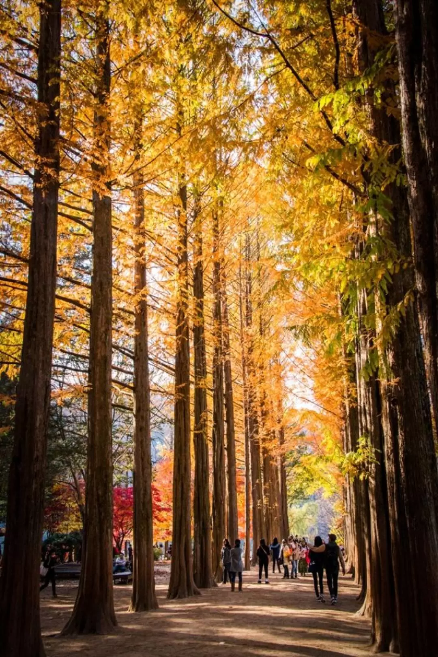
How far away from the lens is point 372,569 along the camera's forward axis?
7438mm

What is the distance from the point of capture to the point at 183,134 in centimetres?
733

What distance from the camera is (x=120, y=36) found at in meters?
9.66

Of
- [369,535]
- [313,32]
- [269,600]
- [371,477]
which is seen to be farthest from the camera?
[269,600]

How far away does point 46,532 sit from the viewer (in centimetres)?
3728

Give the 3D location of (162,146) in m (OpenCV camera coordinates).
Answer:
(-0.89, -2.85, 8.19)

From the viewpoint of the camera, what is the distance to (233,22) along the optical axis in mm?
5645

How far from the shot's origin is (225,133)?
21.1ft

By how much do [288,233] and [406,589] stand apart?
827 cm

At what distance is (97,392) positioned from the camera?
953 cm

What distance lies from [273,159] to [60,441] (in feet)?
73.6

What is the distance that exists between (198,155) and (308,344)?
448cm

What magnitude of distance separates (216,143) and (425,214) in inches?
162

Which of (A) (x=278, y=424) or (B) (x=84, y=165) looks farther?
(A) (x=278, y=424)

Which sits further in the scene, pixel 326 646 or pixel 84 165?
pixel 84 165

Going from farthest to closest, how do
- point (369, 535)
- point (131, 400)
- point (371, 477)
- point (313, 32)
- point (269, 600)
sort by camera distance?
point (131, 400), point (269, 600), point (369, 535), point (371, 477), point (313, 32)

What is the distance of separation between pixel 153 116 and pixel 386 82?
596cm

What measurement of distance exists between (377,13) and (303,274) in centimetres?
347

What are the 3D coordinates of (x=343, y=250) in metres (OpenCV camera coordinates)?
(1.32, -0.82, 5.52)

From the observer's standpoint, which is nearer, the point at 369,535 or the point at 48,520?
the point at 369,535

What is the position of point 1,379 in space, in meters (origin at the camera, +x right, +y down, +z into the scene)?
(-10.67, 2.50, 25.69)

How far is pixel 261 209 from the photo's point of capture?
9.08 m

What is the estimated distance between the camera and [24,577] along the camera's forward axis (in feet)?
21.1
